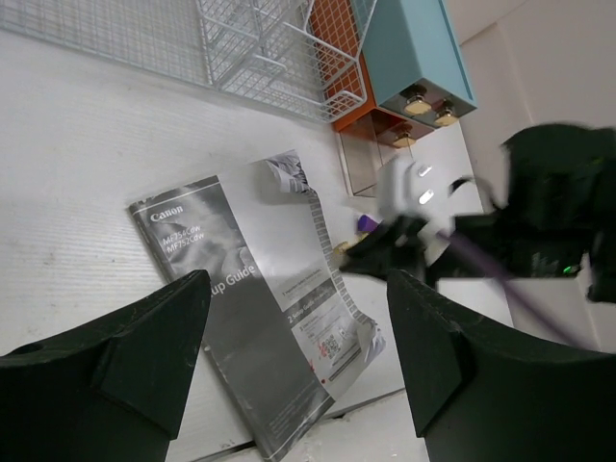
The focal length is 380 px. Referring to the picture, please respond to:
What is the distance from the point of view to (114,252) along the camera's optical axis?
11.78 inches

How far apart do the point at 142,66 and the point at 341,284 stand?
0.31 m

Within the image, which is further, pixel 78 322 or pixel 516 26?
pixel 516 26

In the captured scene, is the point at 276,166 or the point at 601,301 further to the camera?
the point at 276,166

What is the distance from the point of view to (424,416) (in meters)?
0.10

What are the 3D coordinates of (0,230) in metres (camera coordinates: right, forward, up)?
(-0.212, 0.254, 0.004)

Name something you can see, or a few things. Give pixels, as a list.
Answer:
- clear drawer [361,164]

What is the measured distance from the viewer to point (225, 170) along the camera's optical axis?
0.40 metres

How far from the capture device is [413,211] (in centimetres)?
23.7

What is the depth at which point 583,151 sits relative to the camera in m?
0.23

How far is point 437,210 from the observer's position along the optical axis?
9.54 inches

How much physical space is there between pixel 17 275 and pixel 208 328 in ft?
0.47

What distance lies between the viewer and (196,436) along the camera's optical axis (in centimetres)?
30.2

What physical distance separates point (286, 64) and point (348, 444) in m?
0.48

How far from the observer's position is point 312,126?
51.6 cm

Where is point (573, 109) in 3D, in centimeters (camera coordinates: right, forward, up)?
(52.7, 74.9, 25.6)

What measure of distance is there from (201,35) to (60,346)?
1.437 ft

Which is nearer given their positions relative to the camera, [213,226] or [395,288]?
[395,288]
